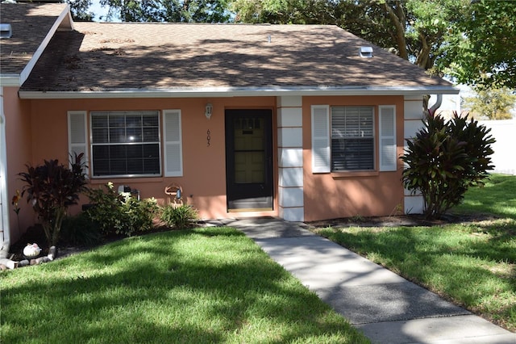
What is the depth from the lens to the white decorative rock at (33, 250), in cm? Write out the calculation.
Edge pixels: (22, 250), (41, 250)
Physical size across the line of sight ≈ 26.1 cm
Apparent size = 41 − 22 = 19 px
Focal length ≈ 550 px
Distance = focal length × physical size / apparent size = 550 × 26.1 / 19 = 755.5 cm
